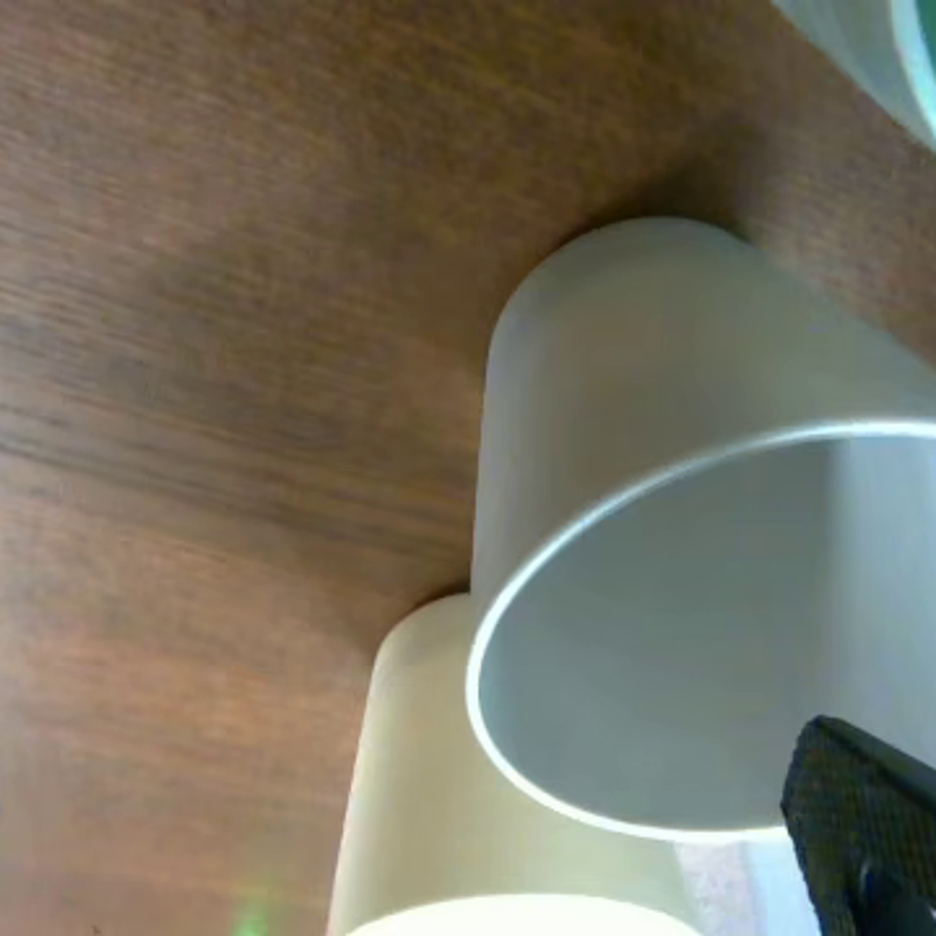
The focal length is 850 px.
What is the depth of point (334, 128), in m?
0.15
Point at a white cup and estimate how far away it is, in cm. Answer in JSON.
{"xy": [789, 544], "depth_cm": 15.1}
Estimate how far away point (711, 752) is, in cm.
13.4
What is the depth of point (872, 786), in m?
0.08
